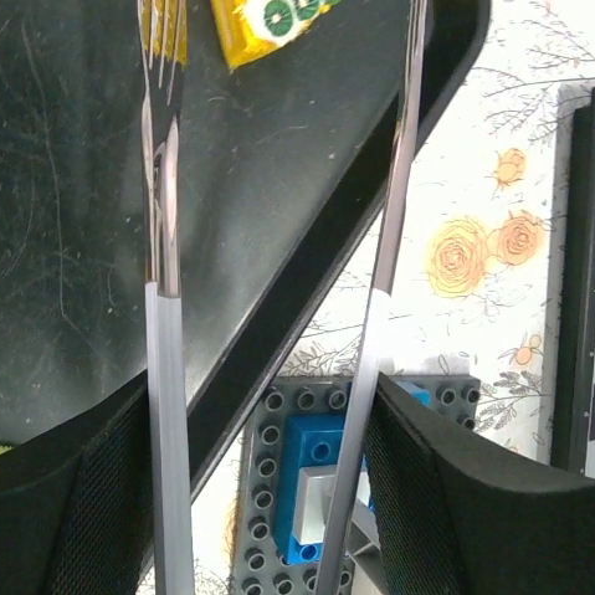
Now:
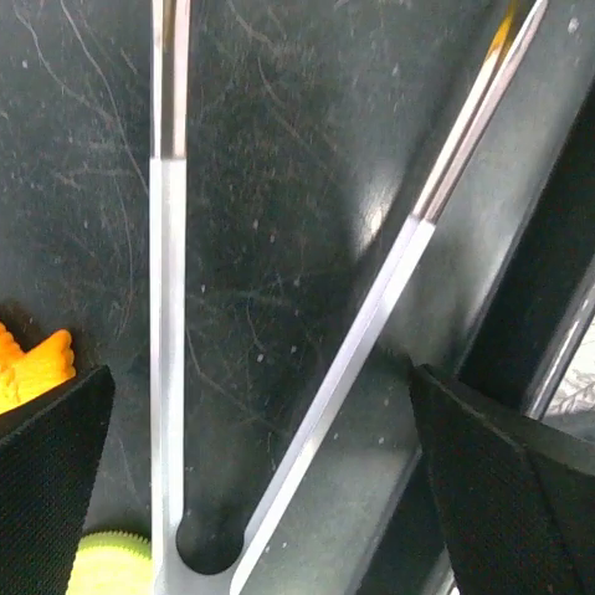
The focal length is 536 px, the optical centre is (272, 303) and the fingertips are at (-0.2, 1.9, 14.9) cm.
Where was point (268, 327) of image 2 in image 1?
[120, 290]
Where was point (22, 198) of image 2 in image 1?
out of view
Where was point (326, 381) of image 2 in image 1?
[152, 335]
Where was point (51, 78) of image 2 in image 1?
out of view
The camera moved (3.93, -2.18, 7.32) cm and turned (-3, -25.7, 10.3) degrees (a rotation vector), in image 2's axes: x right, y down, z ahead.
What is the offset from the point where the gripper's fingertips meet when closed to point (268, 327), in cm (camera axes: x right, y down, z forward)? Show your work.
Match in image 1: (120, 290)
Lens distortion: small
Corrected for the turn = (120, 290) rotated by (3, 25.7, -10.3) degrees = (362, 267)
Disparity in x = 362 - 268 = 94 px
Pixels from centre = 362 - 272 = 90 px
Depth = (focal length × move right - pixels from centre × move ahead) / disparity = (536 × 3.93 - 90 × 7.32) / 94 = (2106.48 - 658.8) / 94 = 1447.68 / 94 = 15.4 cm
Right of the camera = (x - centre x) × depth / focal length = (268 - 272) × 15.4 / 536 = -0.1 cm
Down from the camera = (y - centre y) × depth / focal length = (327 - 303) × 15.4 / 536 = 0.7 cm
Offset = (right, down, depth) - fingertips = (-0.1, 0.7, 15.4) - (-0.2, 1.9, 14.9) = (0.1, -1.2, 0.5) cm
Between the fingers? maybe
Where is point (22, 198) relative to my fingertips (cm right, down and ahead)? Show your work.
Match in image 1: out of view, so can't triangulate
Depth by eye ≈ 15.1 cm
Right of the camera = (x - centre x) × depth / focal length = (22 - 272) × 15.1 / 536 = -7.0 cm
Down from the camera = (y - centre y) × depth / focal length = (198 - 303) × 15.1 / 536 = -3.0 cm
Offset = (right, down, depth) - fingertips = (-7.0, -3.0, 15.1) - (-0.2, 1.9, 14.9) = (-6.8, -4.9, 0.2) cm
Between the fingers? no
